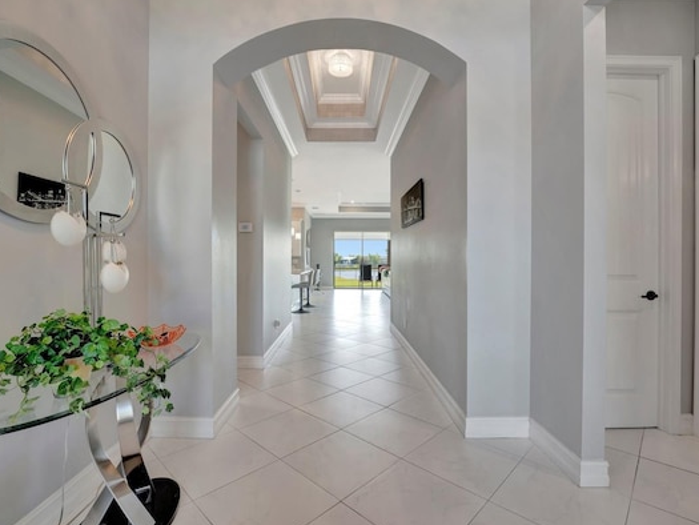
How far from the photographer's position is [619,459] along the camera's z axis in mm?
1866

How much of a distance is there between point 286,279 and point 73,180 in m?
3.41

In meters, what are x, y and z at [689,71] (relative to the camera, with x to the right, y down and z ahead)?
(2.17, -1.22, 2.07)

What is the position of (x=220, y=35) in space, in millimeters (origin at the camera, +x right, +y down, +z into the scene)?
(-840, -1476, 2062)

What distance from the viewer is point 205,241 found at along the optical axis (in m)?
2.07

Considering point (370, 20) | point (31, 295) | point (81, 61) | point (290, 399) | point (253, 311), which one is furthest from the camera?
point (253, 311)

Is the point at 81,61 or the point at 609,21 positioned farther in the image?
the point at 609,21

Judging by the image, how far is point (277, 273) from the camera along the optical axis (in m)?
4.28

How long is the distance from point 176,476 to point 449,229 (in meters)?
2.29

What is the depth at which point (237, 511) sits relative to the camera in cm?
147

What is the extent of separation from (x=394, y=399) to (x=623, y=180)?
2.26 m

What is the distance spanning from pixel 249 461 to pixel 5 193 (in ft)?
5.52

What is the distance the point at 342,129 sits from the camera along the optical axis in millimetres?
4534

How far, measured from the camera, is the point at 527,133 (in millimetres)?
2049

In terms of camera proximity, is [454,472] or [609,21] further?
[609,21]

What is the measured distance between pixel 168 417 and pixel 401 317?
119 inches

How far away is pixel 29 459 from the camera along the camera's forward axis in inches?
50.6

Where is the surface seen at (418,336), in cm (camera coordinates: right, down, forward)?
(73, 78, 341)

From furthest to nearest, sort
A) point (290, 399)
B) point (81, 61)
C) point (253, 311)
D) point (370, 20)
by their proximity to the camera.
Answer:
point (253, 311) > point (290, 399) > point (370, 20) > point (81, 61)

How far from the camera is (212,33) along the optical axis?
2.06 meters

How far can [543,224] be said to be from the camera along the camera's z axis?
193 centimetres

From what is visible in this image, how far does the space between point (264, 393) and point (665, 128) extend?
11.4 feet
